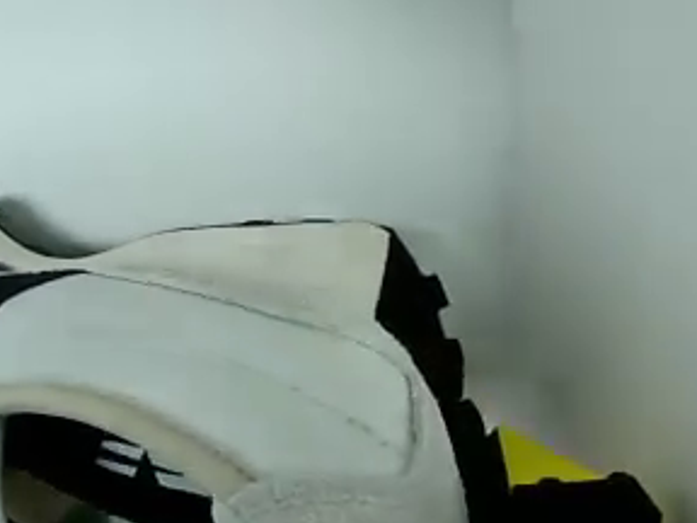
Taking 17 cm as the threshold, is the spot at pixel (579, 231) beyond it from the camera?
no

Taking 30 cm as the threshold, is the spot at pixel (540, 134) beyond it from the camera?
no

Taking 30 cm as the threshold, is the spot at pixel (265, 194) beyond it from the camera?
no

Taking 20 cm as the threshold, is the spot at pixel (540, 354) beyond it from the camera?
no

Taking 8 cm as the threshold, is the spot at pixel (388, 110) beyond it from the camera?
yes

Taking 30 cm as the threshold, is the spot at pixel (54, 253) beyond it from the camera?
no

